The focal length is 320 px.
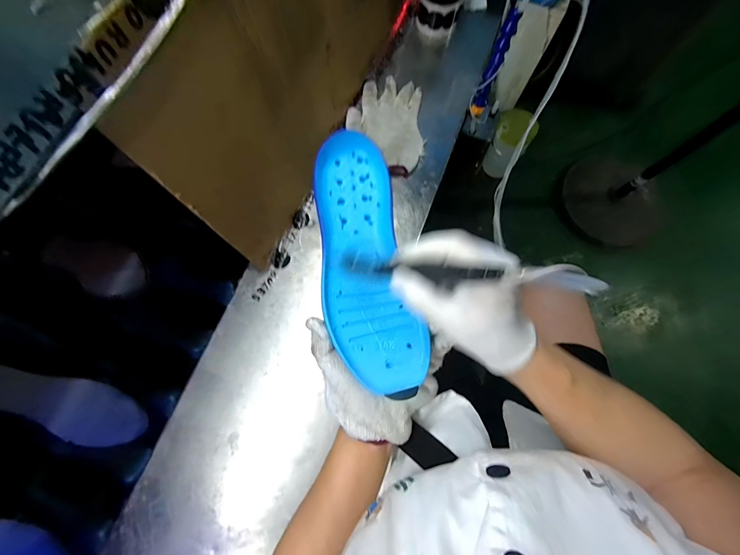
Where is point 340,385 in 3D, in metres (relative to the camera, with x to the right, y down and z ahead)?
(-0.029, 0.107, 0.318)

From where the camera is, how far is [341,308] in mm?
321

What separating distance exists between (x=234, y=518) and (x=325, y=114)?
61.8 cm

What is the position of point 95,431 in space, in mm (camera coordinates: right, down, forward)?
(-436, 244, 511)

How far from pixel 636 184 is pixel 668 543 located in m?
1.39

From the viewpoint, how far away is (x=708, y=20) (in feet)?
3.73

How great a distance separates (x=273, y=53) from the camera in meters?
0.34

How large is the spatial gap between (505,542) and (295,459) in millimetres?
348

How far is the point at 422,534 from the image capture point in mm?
213

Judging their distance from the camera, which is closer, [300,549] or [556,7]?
[300,549]

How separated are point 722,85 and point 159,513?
2169mm

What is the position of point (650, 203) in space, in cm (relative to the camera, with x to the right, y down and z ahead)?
(103.6, -27.3, 118.8)

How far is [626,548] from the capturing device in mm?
185

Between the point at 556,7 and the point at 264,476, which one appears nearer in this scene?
the point at 264,476

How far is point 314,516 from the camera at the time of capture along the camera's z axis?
31.1cm

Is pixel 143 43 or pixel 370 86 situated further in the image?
pixel 370 86

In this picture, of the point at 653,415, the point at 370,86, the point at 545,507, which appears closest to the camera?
the point at 545,507

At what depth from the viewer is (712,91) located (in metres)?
1.30

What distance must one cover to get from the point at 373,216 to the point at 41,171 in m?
0.24

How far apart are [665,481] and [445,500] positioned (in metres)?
0.19

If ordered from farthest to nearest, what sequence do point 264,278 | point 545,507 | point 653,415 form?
point 264,278, point 653,415, point 545,507

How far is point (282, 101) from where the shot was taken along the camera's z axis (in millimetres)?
405

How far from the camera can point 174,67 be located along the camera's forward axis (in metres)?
0.26
